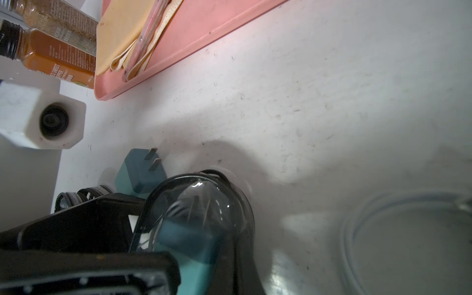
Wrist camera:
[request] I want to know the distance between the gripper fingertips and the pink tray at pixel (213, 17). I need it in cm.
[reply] About 16.6 cm straight-line.
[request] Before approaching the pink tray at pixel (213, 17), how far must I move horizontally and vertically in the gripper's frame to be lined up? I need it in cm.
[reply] It's 2.0 cm left and 11.7 cm up in the gripper's frame.
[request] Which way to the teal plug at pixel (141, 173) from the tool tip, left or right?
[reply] Going by the photo, left.
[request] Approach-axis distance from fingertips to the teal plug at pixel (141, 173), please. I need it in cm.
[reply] Approx. 6.1 cm.
